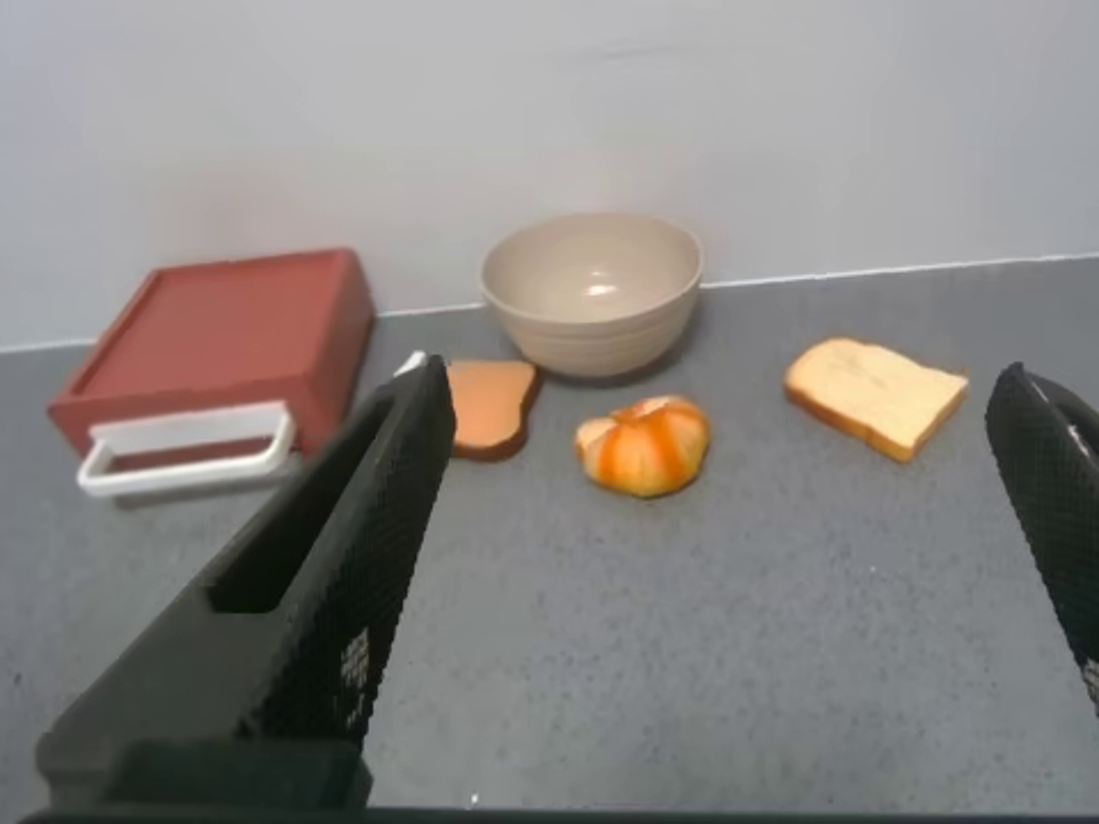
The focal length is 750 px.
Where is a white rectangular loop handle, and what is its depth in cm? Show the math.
Pixel: (248, 422)
Edges: (83, 463), (294, 437)
Apparent size = √((294 − 83)² + (463 − 437)²) = 213 px
Physical size ≈ 15.9 cm
Distance = focal length × physical size ÷ apparent size = 750 × 15.9 ÷ 213 = 56.0 cm
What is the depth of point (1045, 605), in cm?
47.4
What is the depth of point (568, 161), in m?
0.704
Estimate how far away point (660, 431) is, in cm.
55.8
